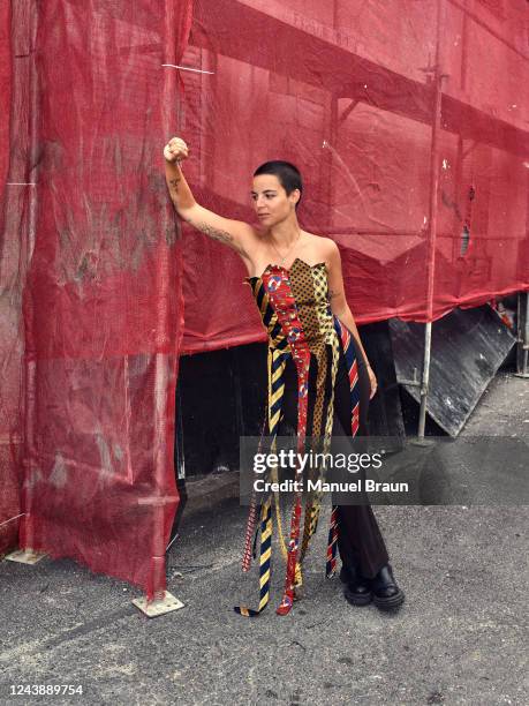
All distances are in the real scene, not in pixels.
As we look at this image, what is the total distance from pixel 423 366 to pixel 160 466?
2.96 meters

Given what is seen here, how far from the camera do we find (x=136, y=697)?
2439 millimetres

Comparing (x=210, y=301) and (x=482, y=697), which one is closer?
(x=482, y=697)

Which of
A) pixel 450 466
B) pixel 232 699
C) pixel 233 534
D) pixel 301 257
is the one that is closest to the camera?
pixel 232 699

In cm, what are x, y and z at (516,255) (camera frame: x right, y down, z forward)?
(246, -95, 717)

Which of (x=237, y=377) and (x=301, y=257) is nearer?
(x=301, y=257)

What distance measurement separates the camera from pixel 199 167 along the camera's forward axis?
329 centimetres

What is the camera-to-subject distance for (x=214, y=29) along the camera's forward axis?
3.27m

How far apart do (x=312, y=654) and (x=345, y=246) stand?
245 centimetres

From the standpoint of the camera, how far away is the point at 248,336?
12.2ft

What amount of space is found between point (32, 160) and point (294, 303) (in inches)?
55.9

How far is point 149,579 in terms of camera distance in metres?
3.06

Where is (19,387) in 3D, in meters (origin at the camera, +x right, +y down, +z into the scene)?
(-1.15, 0.16, 3.45)

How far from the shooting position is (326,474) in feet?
10.3

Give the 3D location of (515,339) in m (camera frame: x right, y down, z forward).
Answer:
(2.74, -0.14, 8.02)

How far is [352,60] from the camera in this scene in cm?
422

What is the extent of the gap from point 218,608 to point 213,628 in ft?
0.54

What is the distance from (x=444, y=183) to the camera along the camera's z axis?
5.45 meters

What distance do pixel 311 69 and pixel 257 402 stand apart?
1.95 m

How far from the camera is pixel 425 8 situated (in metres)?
4.96

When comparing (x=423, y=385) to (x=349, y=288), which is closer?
(x=349, y=288)

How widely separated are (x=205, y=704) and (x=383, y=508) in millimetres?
2081

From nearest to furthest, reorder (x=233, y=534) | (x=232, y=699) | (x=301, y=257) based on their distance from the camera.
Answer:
(x=232, y=699)
(x=301, y=257)
(x=233, y=534)
